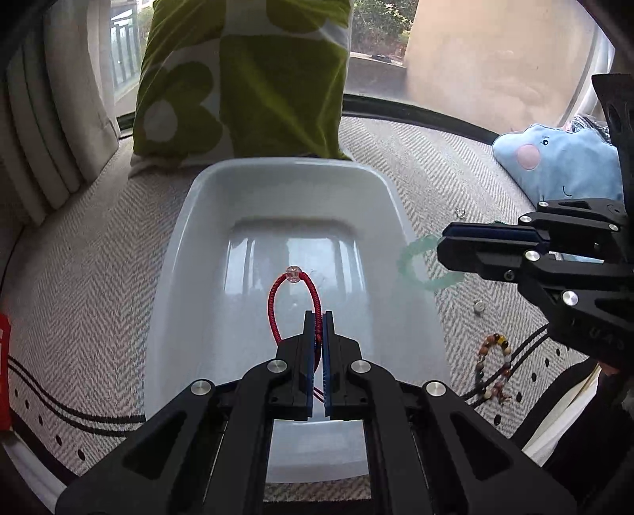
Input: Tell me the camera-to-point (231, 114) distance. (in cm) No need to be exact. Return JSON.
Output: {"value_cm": 27}
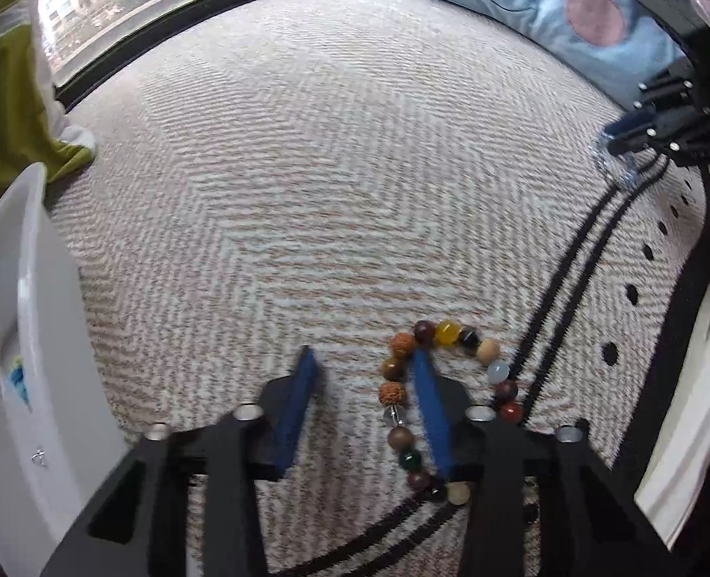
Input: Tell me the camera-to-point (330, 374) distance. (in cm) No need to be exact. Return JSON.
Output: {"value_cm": 13}
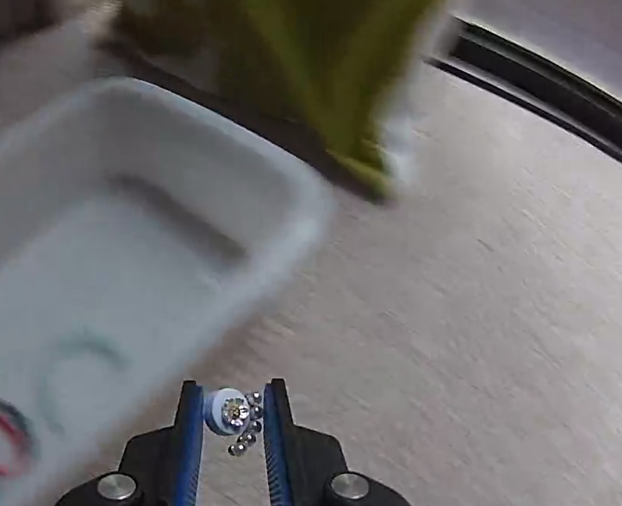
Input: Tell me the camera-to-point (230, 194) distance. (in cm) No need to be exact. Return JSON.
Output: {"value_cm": 29}
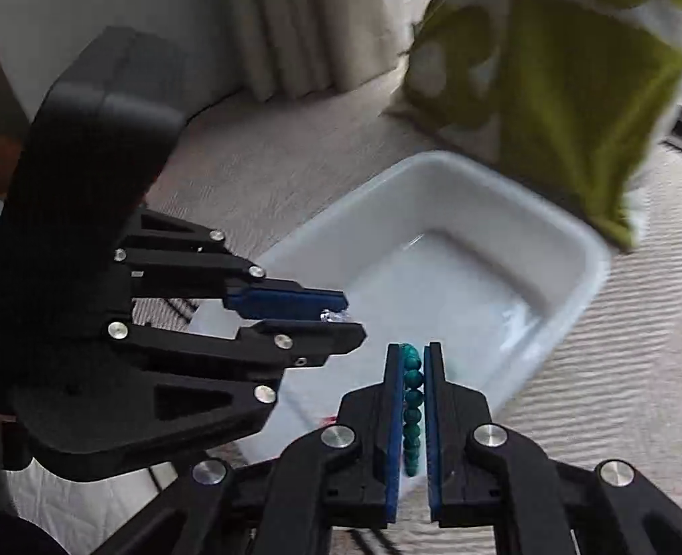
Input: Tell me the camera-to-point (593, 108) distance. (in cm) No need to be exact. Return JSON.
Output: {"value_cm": 30}
